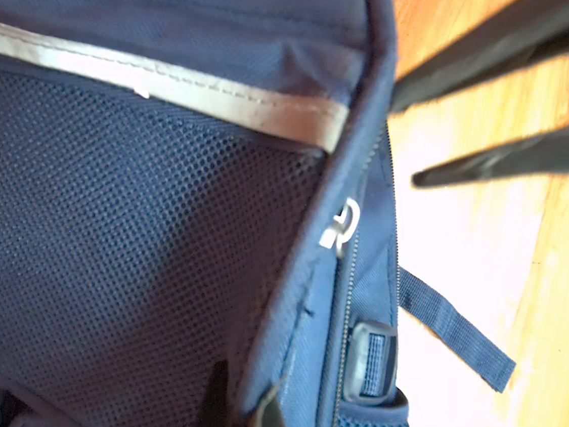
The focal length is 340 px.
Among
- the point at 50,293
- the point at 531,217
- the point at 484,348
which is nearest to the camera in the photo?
the point at 50,293

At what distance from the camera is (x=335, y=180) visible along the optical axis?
7.8 centimetres

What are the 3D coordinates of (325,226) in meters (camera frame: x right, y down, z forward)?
(0.009, 0.002, 0.080)

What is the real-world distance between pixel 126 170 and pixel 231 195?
0.098 feet

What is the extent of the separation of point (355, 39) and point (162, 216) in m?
0.062

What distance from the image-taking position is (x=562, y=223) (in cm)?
32.3

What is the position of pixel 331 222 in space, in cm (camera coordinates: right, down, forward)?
(1.0, 0.2, 8.0)

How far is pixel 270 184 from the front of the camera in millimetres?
83

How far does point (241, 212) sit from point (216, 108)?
25 millimetres

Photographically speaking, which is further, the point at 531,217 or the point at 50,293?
the point at 531,217

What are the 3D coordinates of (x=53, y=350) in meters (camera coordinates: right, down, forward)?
(-0.068, 0.037, 0.094)

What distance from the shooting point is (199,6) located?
7.9 centimetres

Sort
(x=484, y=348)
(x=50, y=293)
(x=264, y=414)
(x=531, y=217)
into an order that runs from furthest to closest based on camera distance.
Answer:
(x=531, y=217), (x=484, y=348), (x=50, y=293), (x=264, y=414)

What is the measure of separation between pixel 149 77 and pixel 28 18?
41mm

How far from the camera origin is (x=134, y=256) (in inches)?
3.54

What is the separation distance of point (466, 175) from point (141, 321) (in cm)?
8.7

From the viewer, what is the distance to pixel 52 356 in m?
0.094

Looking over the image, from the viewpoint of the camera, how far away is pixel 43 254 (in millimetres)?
91

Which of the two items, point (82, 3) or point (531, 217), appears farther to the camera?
point (531, 217)

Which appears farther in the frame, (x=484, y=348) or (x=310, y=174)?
(x=484, y=348)

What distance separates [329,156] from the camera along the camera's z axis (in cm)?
7.9

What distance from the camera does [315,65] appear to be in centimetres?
7.5

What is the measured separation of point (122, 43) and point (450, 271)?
284 mm
